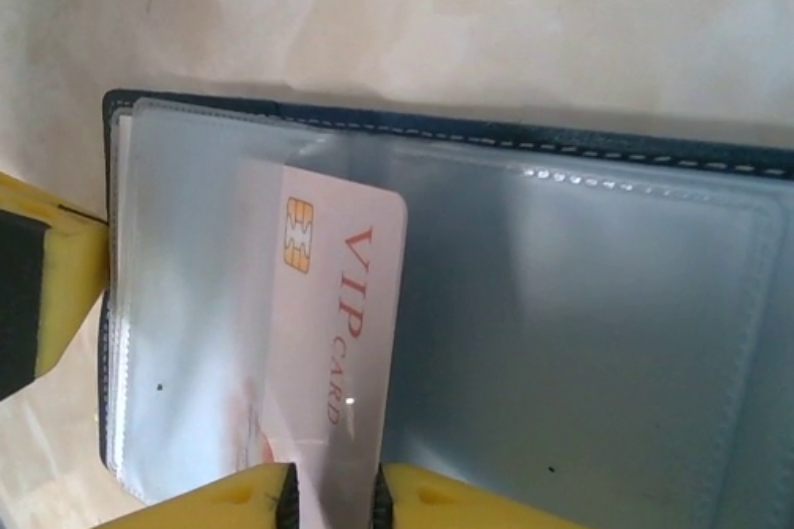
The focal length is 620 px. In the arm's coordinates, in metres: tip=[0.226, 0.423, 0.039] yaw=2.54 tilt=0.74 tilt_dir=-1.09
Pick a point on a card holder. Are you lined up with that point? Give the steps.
Card holder: pixel (613, 355)
Spot straight below the gripper: (427, 436)
Error right in the picture ≈ 0.031 m
Error up in the picture ≈ 0.022 m
Picture right, in the arm's axes = (cos(yaw), sin(yaw)) = (cos(2.54), sin(2.54)) = (-0.824, 0.566)
Picture up, in the arm's axes = (-sin(yaw), cos(yaw)) = (-0.566, -0.824)
Move = error right × picture right + error up × picture up = 0.031 × (-0.824, 0.566) + 0.022 × (-0.566, -0.824) = (-0.038, -0.001) m
Goal = tip + move = (0.226, 0.423) + (-0.038, -0.001) = (0.188, 0.422) m
Length of the move = √((-0.038)² + (-0.001)²) = 0.038 m
Lined up (within 0.02 m)? 0.038 ≥ 0.02, so no
